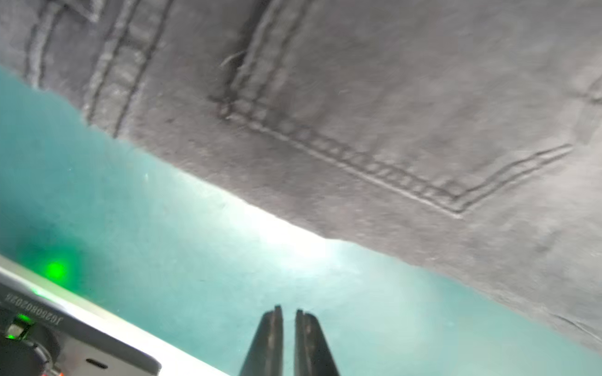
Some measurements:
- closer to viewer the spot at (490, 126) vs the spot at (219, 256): The spot at (490, 126).
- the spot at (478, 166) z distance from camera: 5.6 inches.
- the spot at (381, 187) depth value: 5.8 inches.
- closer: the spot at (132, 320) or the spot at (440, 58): The spot at (440, 58).
